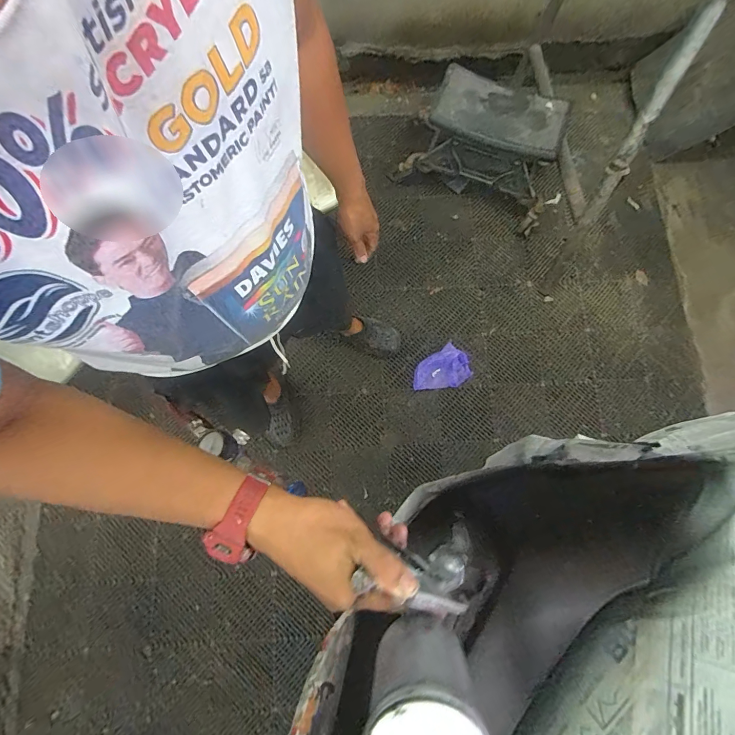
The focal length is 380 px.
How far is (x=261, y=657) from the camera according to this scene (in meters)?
1.221

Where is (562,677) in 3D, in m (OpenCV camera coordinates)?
(0.201, 0.319, 0.392)

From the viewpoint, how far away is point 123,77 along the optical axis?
0.633 ft

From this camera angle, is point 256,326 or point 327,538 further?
point 256,326

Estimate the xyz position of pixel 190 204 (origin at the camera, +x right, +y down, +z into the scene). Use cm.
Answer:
(-12.6, -11.6, 27.1)

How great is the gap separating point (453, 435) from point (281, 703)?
1010mm

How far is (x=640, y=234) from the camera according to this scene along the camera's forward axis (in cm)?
154.8

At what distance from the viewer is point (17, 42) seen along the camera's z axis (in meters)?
0.145

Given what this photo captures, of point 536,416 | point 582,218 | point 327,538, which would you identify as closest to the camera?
point 327,538

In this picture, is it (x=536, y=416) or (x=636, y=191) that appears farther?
(x=636, y=191)

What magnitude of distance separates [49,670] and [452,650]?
160.0cm

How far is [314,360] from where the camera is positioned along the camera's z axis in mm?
1418

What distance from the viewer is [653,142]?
1.671 meters

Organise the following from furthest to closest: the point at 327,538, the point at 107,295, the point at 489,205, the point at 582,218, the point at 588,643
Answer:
the point at 489,205 > the point at 582,218 > the point at 588,643 > the point at 327,538 > the point at 107,295

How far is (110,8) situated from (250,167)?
12.0 cm

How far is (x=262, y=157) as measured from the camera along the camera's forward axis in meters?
0.292

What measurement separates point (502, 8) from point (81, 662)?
2.761 metres

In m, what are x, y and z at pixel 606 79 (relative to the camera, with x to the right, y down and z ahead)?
(1.087, -1.310, 1.729)

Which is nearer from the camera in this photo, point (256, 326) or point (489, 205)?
point (256, 326)

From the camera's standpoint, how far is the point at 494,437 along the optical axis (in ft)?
4.516

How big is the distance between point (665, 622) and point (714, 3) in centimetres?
114.8

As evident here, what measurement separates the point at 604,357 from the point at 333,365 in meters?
1.037

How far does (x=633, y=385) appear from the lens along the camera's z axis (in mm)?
1427
